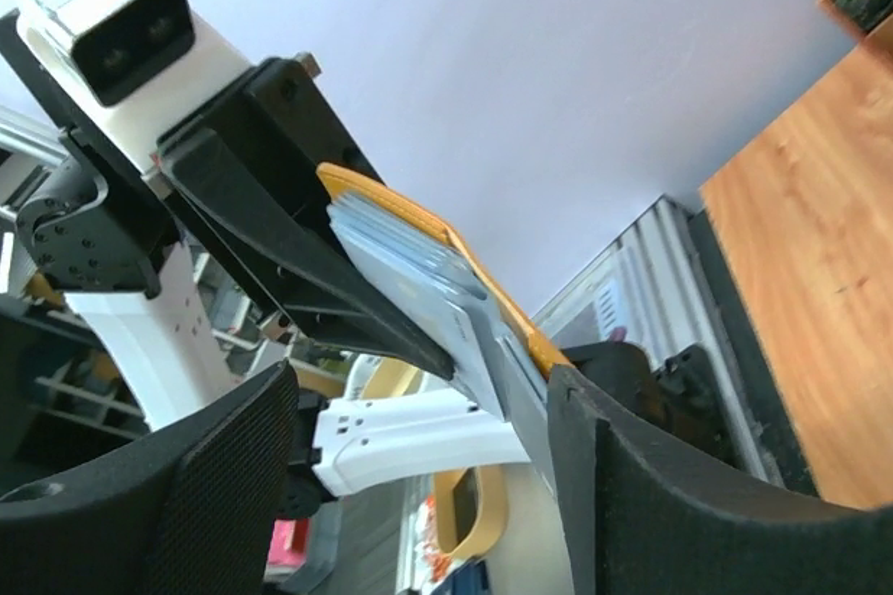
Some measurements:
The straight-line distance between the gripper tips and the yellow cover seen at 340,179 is 85 millimetres.
